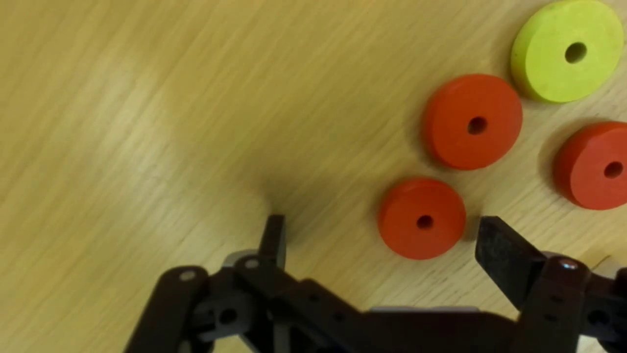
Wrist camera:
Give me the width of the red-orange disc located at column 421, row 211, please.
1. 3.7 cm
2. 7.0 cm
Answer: 1
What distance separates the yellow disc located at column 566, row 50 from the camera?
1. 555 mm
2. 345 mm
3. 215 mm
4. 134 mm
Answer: 4
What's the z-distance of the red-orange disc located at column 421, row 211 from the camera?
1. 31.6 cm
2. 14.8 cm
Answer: 2
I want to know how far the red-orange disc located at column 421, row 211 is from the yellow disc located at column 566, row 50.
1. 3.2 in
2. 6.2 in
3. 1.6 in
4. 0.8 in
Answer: 1
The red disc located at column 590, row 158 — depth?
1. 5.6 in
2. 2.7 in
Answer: 1
